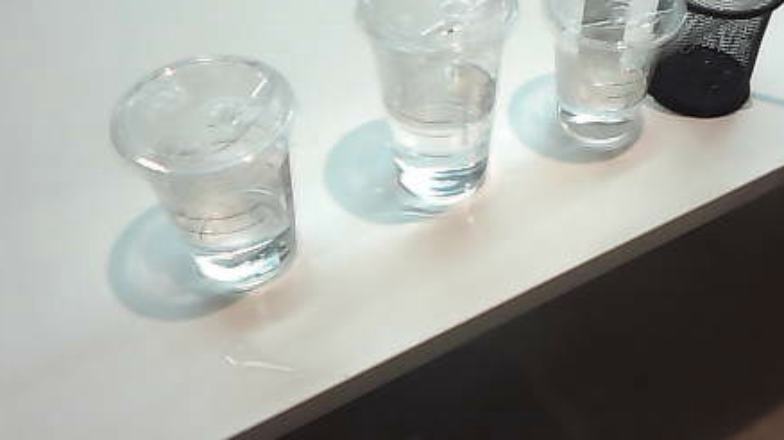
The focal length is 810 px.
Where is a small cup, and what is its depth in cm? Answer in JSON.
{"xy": [201, 126], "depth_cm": 43.6}
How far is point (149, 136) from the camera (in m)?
0.428
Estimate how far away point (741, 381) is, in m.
1.265
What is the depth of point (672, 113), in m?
0.628
